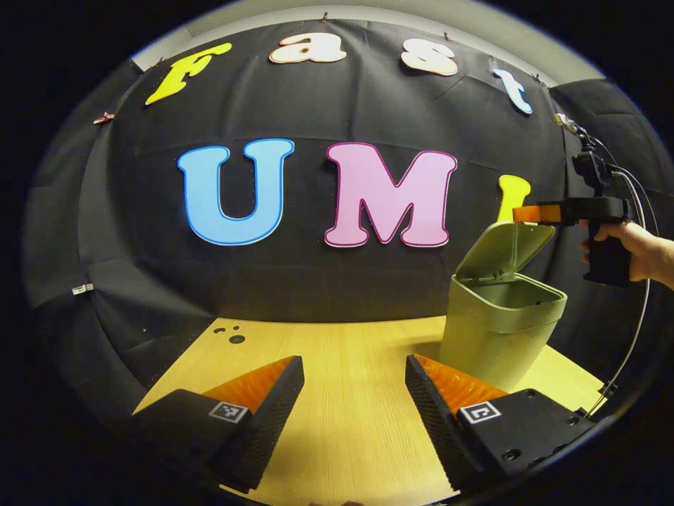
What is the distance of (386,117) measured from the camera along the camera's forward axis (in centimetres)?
48.3

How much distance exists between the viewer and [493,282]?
16.96 inches

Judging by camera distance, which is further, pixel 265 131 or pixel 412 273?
pixel 412 273

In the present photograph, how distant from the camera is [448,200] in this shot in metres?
0.564

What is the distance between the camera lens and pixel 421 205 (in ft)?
1.854

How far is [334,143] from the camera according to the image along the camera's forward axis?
49.8 centimetres

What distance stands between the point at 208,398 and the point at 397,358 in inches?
22.44

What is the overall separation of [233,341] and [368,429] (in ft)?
1.647

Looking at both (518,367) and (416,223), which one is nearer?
(518,367)

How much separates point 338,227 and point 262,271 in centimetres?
25.7

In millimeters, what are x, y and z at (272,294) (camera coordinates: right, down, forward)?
(-203, 145, 666)

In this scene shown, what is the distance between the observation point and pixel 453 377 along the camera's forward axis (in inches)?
3.84

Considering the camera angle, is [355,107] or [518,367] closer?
[518,367]

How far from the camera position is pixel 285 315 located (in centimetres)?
71.1

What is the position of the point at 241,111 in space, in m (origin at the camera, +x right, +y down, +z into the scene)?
(-0.258, -0.424, 0.443)

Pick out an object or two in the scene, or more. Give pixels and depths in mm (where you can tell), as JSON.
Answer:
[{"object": "wooden table", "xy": [349, 351], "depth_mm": 578}, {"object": "cable", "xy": [641, 317]}, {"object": "green desktop bin", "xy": [504, 330], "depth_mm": 254}]

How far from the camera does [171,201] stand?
1.612 feet

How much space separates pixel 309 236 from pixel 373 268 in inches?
8.13
